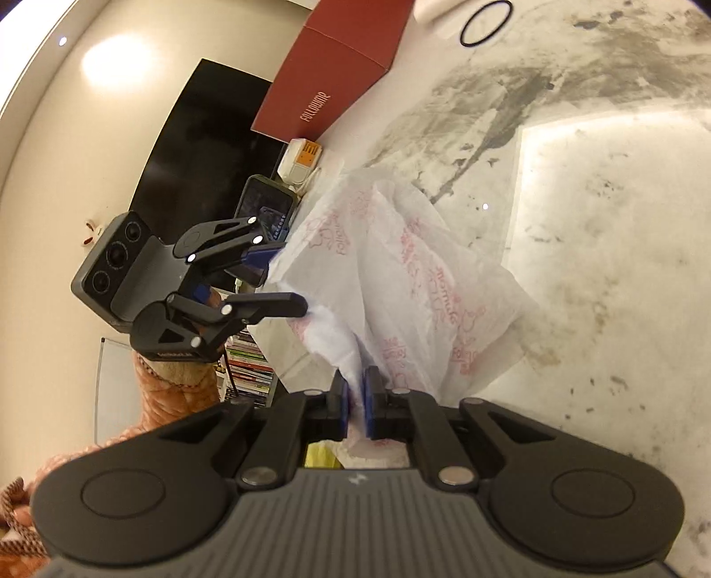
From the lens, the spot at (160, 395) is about 315 mm away.
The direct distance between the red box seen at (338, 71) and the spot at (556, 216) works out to 310 mm.
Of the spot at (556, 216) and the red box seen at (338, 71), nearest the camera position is the spot at (556, 216).
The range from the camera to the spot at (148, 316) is 215 mm.
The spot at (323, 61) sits 278 mm from the camera.
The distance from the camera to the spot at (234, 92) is 1467 mm.
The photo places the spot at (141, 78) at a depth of 1253 mm.
